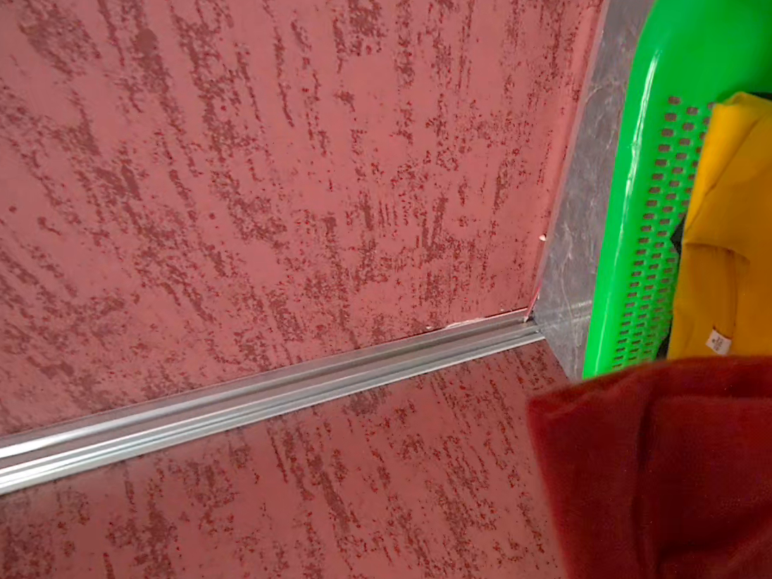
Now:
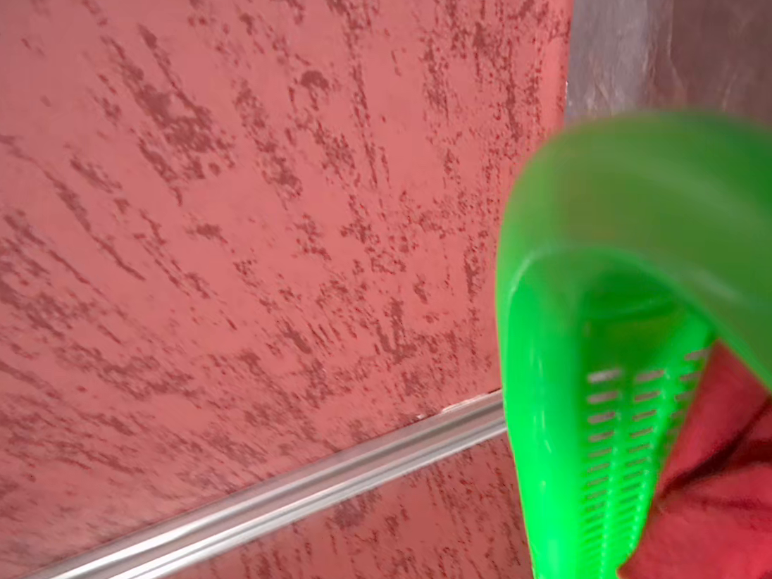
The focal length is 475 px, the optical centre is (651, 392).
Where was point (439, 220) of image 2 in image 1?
[490, 131]
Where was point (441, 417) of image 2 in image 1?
[445, 331]
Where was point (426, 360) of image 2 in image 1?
[448, 266]
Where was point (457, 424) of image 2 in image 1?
[459, 338]
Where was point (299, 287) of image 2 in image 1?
[384, 163]
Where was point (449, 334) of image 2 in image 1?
[471, 243]
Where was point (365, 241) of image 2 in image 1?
[438, 136]
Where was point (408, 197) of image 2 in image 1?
[476, 106]
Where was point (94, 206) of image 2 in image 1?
[289, 60]
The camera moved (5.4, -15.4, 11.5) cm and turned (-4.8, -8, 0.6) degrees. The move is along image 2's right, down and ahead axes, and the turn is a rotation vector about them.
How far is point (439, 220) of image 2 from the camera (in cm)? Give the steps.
Same point in image 1: (490, 131)
Lens distortion: small, but non-square pixels can throw off triangulation
Depth: about 32.3 cm
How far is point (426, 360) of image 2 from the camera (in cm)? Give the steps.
Same point in image 1: (448, 266)
Lens distortion: small, but non-square pixels can throw off triangulation
Depth: about 44.6 cm
